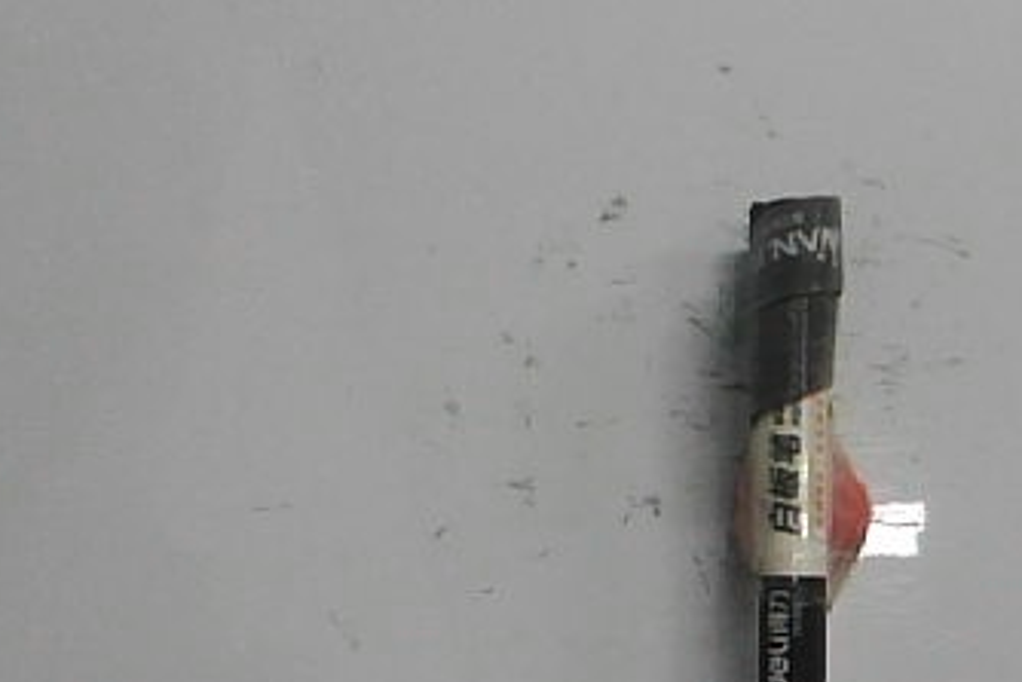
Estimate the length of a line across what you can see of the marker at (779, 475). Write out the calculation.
Real size ≈ 1.7 cm
Edge pixels: (748, 475), (830, 477)
Size in pixels = √((830 − 748)² + (477 − 475)²) = 82 px
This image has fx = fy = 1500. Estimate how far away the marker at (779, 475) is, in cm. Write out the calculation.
Depth = focal length × real size / size in pixels = 1500 × 1.7 / 82 = 31.1 cm
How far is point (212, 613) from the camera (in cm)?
33.5
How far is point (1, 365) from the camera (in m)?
0.34
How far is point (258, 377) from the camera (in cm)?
33.9
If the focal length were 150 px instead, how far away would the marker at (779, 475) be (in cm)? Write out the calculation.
Depth = focal length × real size / size in pixels = 150 × 1.7 / 82 = 3.1 cm
